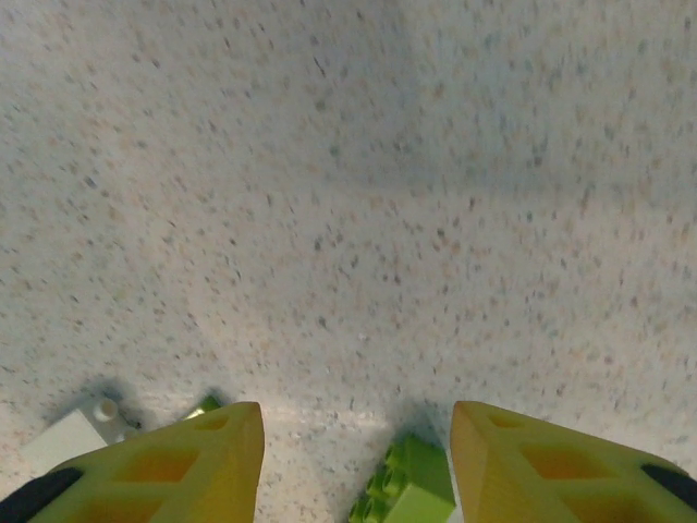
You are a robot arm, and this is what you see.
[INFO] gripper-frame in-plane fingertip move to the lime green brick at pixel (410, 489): right by 2.0 cm; down by 6.6 cm
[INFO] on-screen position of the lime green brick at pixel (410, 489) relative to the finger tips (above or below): below
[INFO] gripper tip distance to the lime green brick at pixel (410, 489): 7.6 cm
